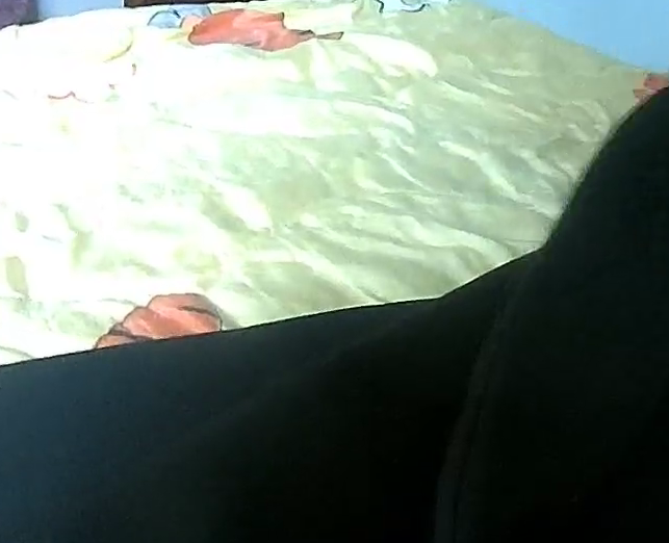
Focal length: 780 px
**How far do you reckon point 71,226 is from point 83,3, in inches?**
86.0 inches.

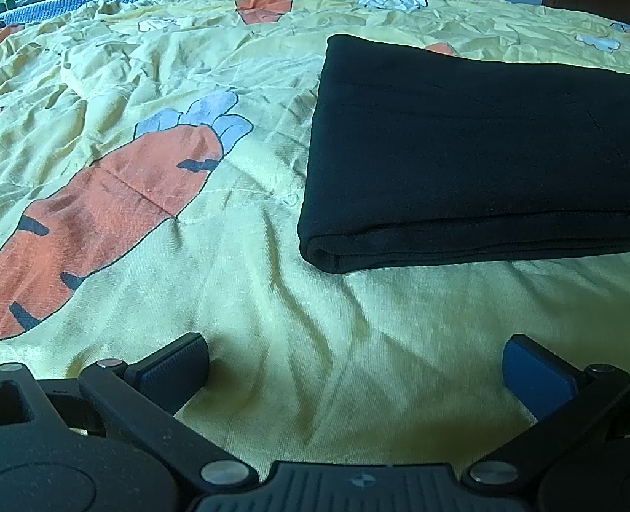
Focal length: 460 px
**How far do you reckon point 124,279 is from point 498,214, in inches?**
6.1 inches.

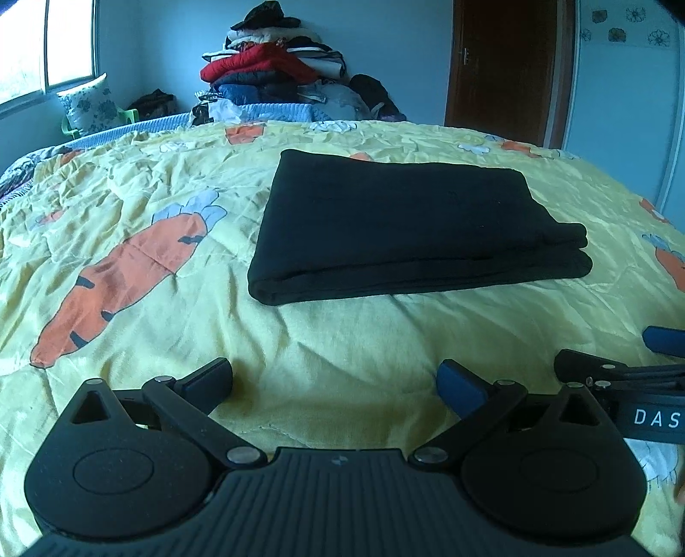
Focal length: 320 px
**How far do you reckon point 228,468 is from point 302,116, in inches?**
41.2 inches.

